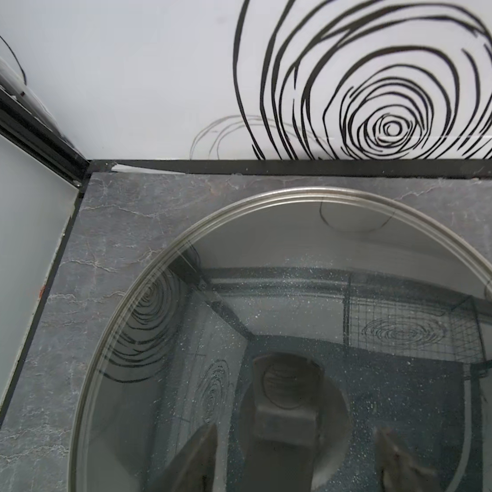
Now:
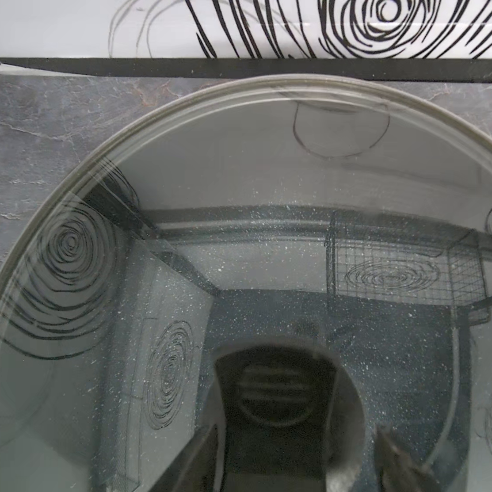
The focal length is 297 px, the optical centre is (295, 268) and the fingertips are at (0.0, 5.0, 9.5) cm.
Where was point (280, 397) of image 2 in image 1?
[290, 388]
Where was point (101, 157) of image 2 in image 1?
[183, 238]
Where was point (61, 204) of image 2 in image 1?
[154, 270]
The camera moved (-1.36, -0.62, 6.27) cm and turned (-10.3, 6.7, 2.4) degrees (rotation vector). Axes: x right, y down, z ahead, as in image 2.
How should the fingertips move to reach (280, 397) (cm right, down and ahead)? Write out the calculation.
In image 1: (290, 388)
Lens distortion: small
Without the rotation = (290, 388) rotated by (10.3, -6.7, -2.4) degrees = (260, 331)
Parallax in y = 331 - 397 = -66 px
Pixels from centre = 331 - 268 = 63 px
Depth = (focal length * move down - pixels from centre * move ahead) / parallax = (297 * (-0.62) - 63 * 6.27) / (-66) = (-184.14 - 395.01) / (-66) = -579.15 / (-66) = 8.8 cm
Right of the camera: about -0.4 cm
Down from the camera: about 3.6 cm
Offset = (right, down, depth) - fingertips = (-0.4, 3.6, 8.8) - (0.0, 5.0, 9.5) = (-0.4, -1.4, -0.7) cm
Between the fingers? maybe
